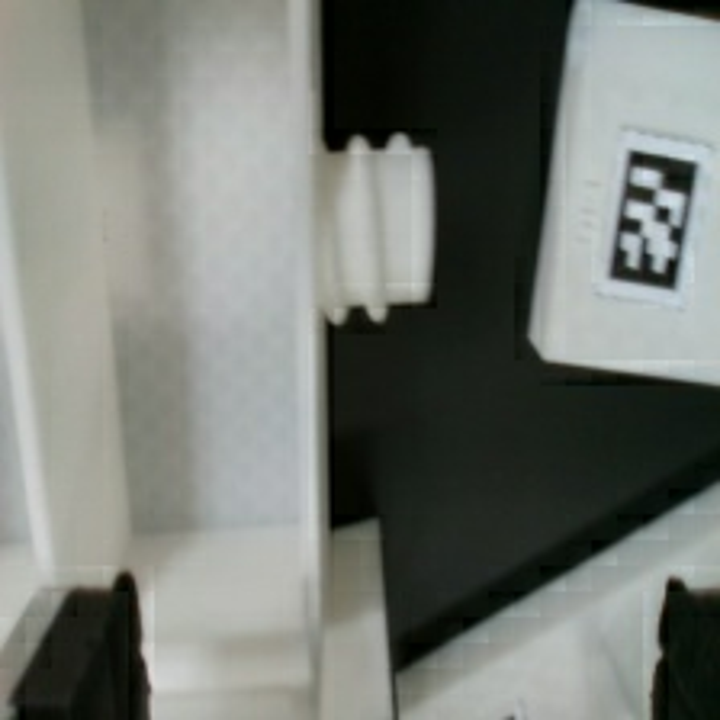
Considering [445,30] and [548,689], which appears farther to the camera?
[548,689]

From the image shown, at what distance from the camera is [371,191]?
104mm

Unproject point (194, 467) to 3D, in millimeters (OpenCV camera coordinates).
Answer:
(-52, 19, 153)

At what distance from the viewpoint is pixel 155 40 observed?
0.428ft

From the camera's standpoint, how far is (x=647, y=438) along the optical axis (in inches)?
6.24

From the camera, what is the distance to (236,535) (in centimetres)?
15.6

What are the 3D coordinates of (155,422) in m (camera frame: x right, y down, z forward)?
(-0.062, 0.011, 0.150)

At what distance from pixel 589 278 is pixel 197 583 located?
119 mm

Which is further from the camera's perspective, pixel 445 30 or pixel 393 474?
pixel 393 474

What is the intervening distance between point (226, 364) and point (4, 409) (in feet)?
0.206

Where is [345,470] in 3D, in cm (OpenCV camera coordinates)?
(-0.6, 2.0, 15.6)

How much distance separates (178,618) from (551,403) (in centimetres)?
11.4

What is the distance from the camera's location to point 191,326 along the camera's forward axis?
0.475ft

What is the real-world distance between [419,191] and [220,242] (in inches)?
2.46

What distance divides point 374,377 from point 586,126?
68 mm

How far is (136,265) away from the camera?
0.141 m

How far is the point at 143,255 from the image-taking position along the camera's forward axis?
5.53 inches

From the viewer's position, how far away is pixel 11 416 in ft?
0.476

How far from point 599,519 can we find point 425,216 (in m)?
0.096

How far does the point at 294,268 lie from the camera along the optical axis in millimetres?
143
